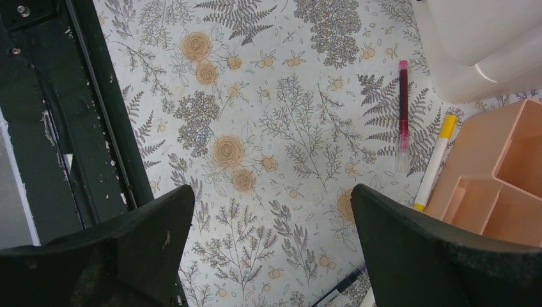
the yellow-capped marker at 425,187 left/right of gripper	right
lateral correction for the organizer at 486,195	21.9 cm to the right
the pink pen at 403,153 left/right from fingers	15.9 cm to the right
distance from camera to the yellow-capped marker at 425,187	33.0 cm
